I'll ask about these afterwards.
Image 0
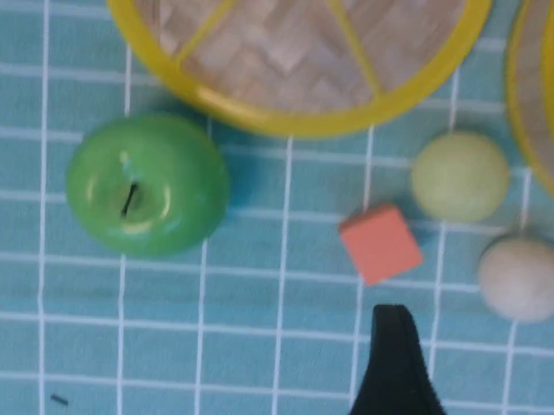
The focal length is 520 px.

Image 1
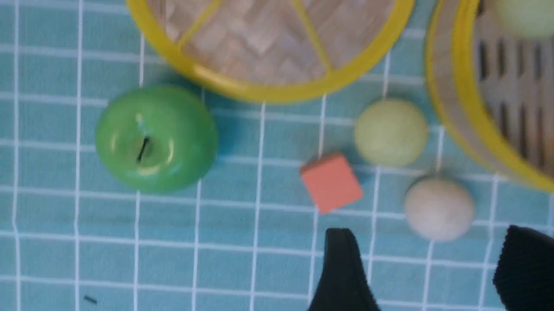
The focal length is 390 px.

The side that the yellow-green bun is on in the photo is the right.
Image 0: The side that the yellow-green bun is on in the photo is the right.
